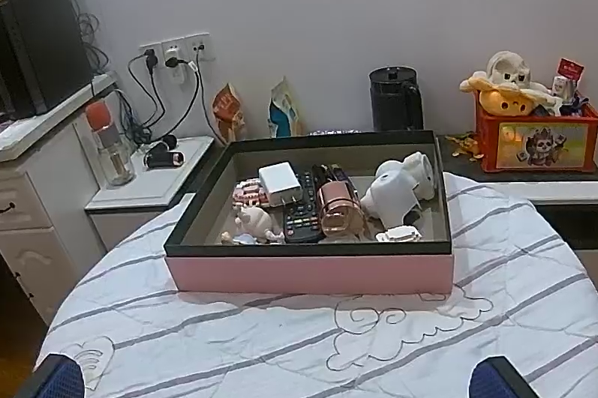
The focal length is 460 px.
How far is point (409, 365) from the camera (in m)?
0.350
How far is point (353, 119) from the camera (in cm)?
136.4
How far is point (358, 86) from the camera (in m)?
1.296
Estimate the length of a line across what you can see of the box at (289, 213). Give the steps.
Actual span ≈ 29.8 cm
Edges: (183, 214), (446, 212)
Apparent span = √((446 - 183)² + (214 - 212)²) = 263 px
